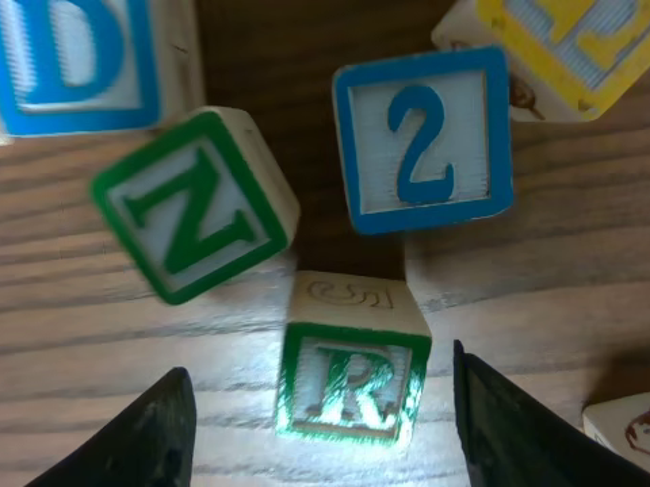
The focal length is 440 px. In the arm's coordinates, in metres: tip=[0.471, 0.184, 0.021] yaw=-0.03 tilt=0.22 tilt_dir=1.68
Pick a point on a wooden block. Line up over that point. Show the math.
Wooden block: at (359, 340)
Where the gripper would land: (313, 402)
Error right in the image ≈ 0.010 m
Error up in the image ≈ 0.016 m
Image right, in the arm's axes = (cos(yaw), sin(yaw)) = (cos(-0.03), sin(-0.03)) = (1.000, -0.030)
Image up, in the arm's axes = (-sin(yaw), cos(yaw)) = (0.030, 1.000)
Move = error right × image right + error up × image up = 0.010 × (1.000, -0.030) + 0.016 × (0.030, 1.000) = (0.010, 0.016) m
New position = tip + move = (0.471, 0.184) + (0.010, 0.016) = (0.481, 0.200) m
Length of the move = √(0.010² + 0.016²) = 0.019 m
Already lined up (within 0.02 m)? 0.019 < 0.02, so yes
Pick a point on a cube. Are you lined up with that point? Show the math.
Cube: at (581, 45)
Where the gripper would land: (313, 402)
Error right in the image ≈ 0.045 m
Error up in the image ≈ 0.070 m
Image right, in the arm's axes = (cos(yaw), sin(yaw)) = (cos(-0.03), sin(-0.03)) = (1.000, -0.030)
Image up, in the arm's axes = (-sin(yaw), cos(yaw)) = (0.030, 1.000)
Move = error right × image right + error up × image up = 0.045 × (1.000, -0.030) + 0.070 × (0.030, 1.000) = (0.047, 0.069) m
New position = tip + move = (0.471, 0.184) + (0.047, 0.069) = (0.518, 0.253) m
Length of the move = √(0.047² + 0.069²) = 0.083 m
Lined up (within 0.02 m)? 0.083 ≥ 0.02, so no
